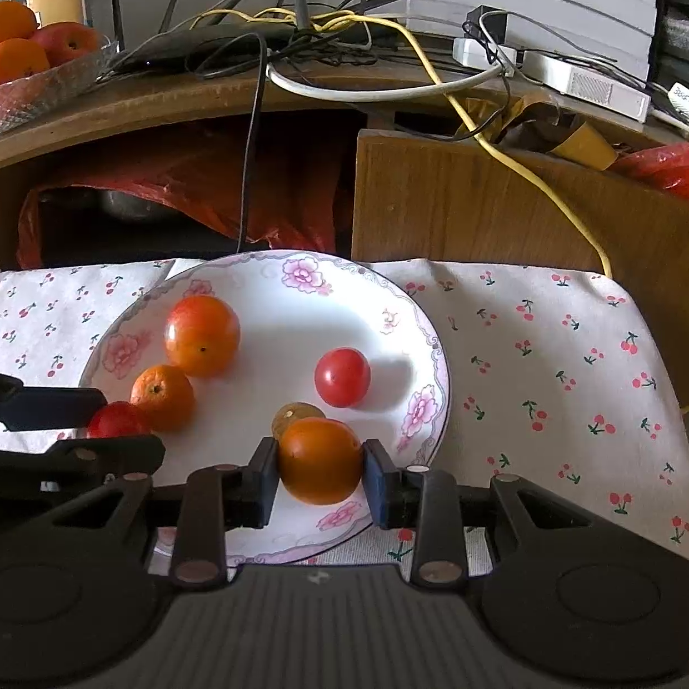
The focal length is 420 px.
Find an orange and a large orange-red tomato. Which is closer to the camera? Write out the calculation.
Orange: pixel (321, 460), depth ≈ 12.7 cm
Large orange-red tomato: pixel (201, 335), depth ≈ 20.2 cm
Comparison: 12.7 < 20.2
Closer to the camera: orange
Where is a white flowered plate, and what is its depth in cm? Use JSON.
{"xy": [270, 289], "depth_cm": 25.5}
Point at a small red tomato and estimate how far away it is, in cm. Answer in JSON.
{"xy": [342, 377], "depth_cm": 19.4}
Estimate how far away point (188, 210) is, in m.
0.35
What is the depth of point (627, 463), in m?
0.17
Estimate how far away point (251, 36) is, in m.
0.26
